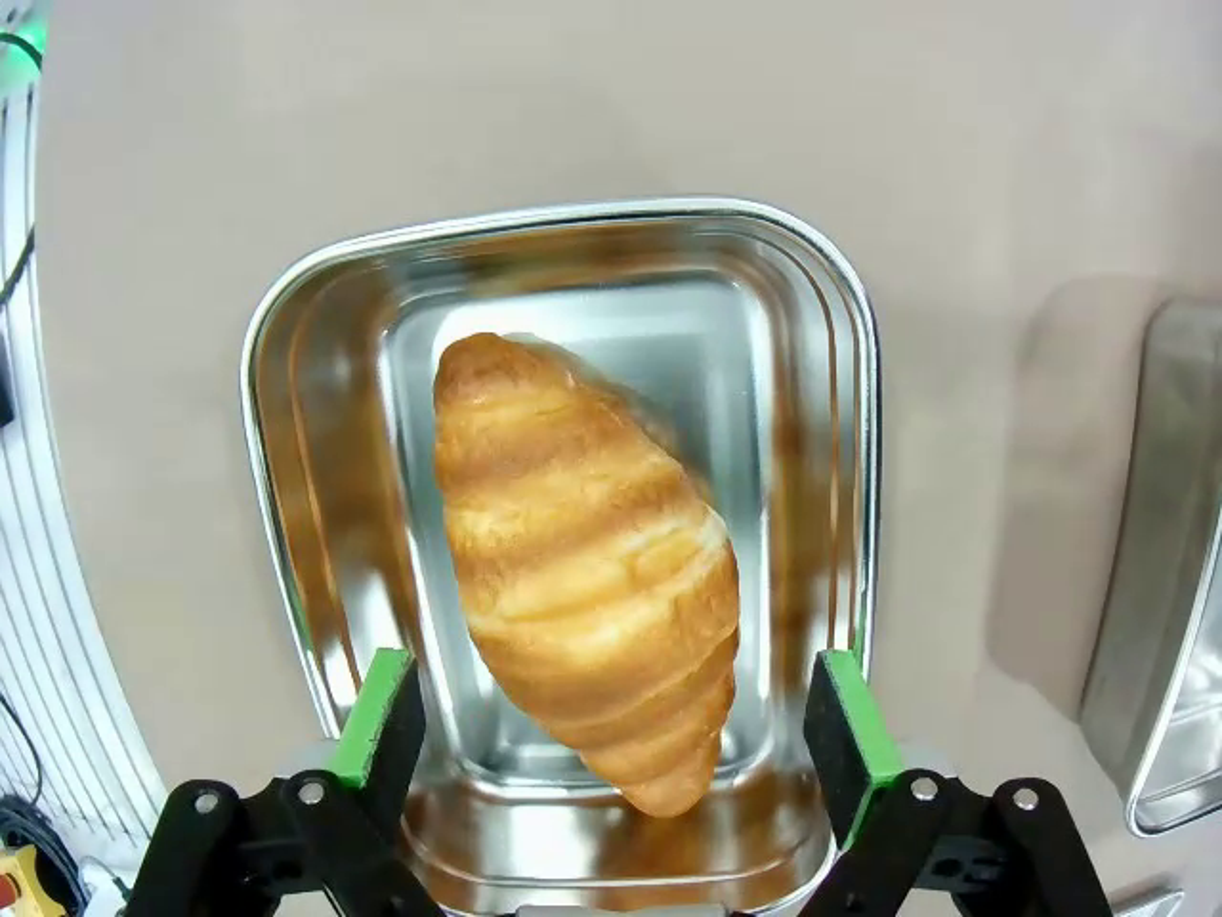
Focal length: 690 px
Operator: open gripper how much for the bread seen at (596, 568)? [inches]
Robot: ~2.4 in
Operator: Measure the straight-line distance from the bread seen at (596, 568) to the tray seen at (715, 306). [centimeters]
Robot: ~7.3 cm
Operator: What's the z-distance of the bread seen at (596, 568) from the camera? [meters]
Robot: ~0.144 m
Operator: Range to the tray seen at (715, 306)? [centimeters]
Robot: ~17.0 cm
